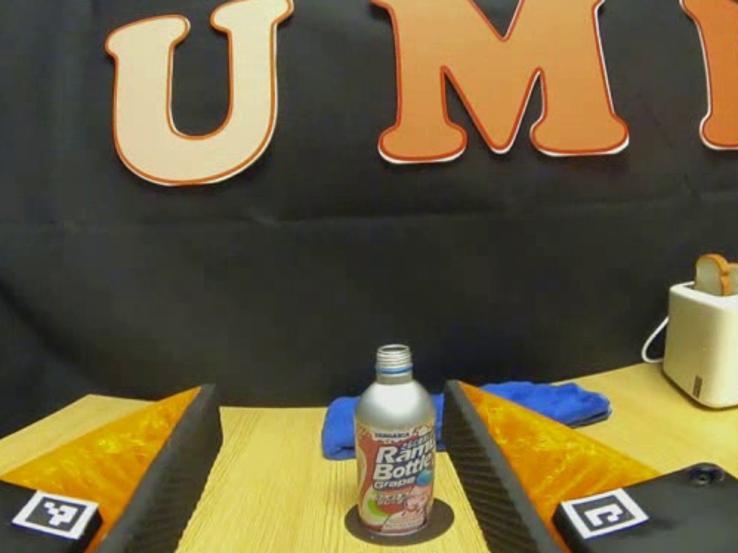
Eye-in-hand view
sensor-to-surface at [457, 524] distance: 32.8cm
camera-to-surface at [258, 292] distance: 59.1cm
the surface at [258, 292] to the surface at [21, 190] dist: 39.9cm
